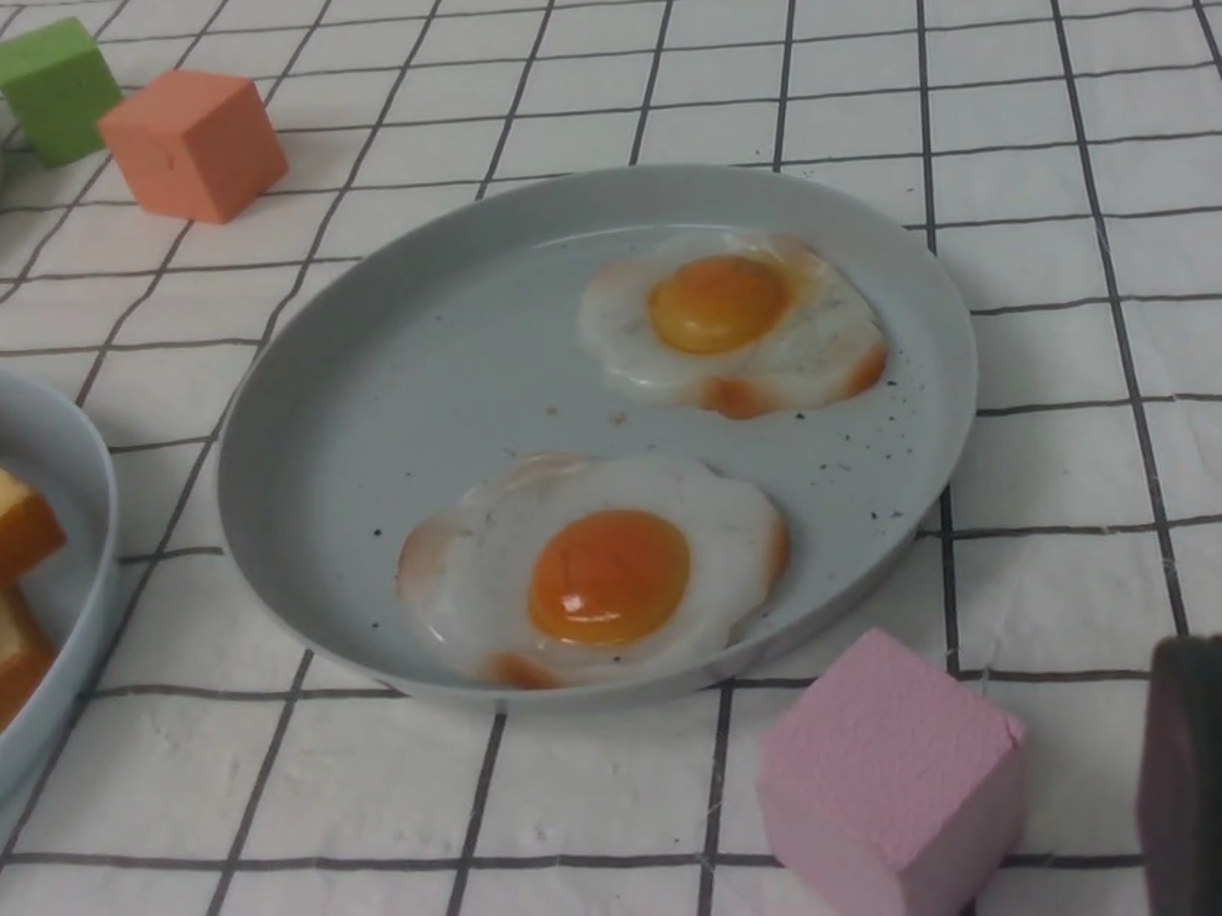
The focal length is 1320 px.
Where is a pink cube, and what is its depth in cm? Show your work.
Pixel: (892, 772)
Edges: (787, 712), (997, 867)
Size in pixels = √((997 − 787)² + (867 − 712)²) = 261 px
Real size ≈ 4.7 cm
Depth = focal length × real size ÷ size in pixels = 1320 × 4.7 ÷ 261 = 23.8 cm
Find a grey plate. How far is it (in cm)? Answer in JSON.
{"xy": [404, 379], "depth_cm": 36.3}
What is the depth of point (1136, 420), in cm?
32.2
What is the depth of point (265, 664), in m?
0.299
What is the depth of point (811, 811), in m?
0.221
